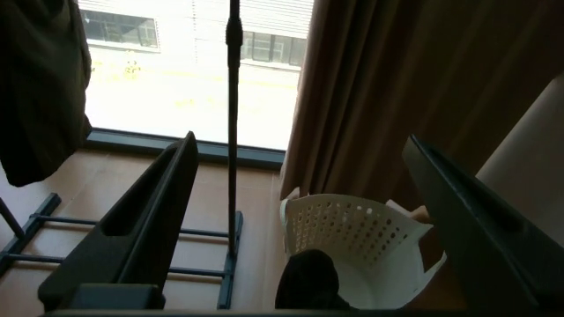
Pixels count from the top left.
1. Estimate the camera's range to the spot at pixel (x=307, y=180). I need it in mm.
1249 mm
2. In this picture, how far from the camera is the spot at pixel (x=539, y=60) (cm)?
92.0 cm
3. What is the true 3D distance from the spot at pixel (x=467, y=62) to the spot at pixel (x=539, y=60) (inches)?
7.9 in
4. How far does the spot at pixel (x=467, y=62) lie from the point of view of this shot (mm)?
1013 mm
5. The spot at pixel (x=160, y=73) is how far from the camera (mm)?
1310 mm
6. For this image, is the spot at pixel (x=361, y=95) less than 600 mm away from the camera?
no
